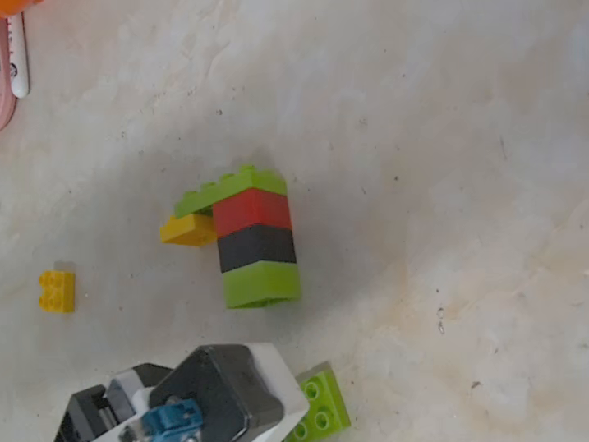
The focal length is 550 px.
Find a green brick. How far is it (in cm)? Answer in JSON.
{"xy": [258, 284], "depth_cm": 30.0}
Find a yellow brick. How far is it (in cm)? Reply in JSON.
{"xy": [186, 230], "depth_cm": 33.1}
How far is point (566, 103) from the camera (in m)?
0.24
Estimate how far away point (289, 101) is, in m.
0.33
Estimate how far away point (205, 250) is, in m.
0.37
